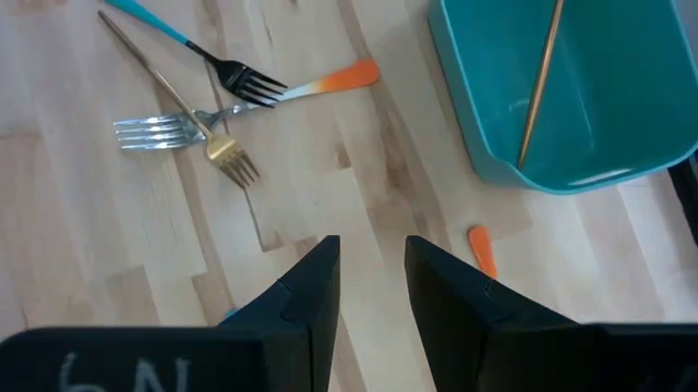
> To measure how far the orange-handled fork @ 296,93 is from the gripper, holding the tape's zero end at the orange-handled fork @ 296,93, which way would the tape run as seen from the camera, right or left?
right
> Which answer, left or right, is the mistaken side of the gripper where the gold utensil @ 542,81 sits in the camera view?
left
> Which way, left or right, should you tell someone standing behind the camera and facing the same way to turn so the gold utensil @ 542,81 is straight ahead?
right
